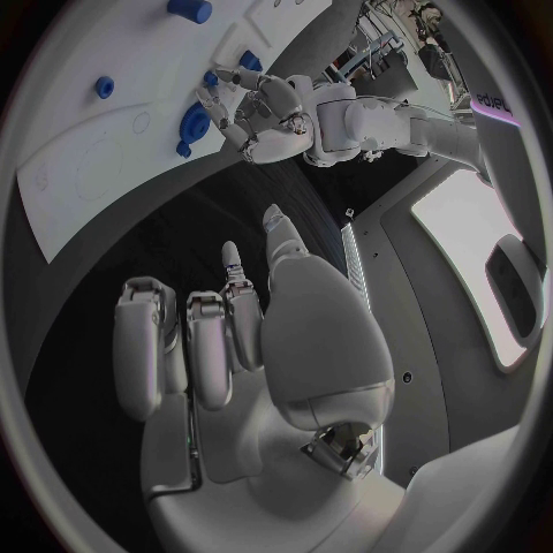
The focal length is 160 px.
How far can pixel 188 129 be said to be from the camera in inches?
6.83

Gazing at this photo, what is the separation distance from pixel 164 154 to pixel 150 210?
122 millimetres

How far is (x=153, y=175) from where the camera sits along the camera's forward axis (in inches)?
7.44

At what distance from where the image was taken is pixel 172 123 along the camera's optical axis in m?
0.148

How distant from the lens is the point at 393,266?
187.0 centimetres

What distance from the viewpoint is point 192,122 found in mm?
170

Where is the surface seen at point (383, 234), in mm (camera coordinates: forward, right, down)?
(2301, 1957, -582)

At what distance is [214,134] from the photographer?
0.873 ft

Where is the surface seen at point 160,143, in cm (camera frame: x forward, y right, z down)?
(15.5, -15.8, -15.0)

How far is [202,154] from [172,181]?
8.2cm

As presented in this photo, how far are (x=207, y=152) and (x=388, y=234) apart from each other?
2.862m

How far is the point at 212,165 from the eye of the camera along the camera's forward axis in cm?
40.1

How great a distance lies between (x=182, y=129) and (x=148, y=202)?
14.1 centimetres

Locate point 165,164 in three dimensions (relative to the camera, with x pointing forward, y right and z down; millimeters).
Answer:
(196, -177, -148)

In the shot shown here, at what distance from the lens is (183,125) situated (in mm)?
163

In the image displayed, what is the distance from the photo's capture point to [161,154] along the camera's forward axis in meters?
0.174
